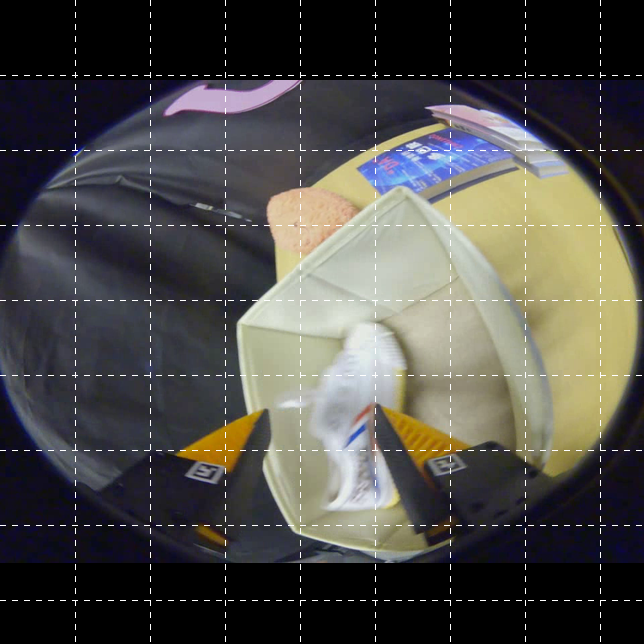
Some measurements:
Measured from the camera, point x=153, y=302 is thirty-six centimetres away.
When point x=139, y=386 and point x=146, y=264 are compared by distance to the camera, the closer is point x=139, y=386.
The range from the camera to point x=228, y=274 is fifty-three centimetres.
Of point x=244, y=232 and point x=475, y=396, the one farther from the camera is point x=244, y=232.
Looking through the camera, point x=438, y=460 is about six centimetres away.
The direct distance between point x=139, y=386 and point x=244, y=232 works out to fifty-six centimetres.
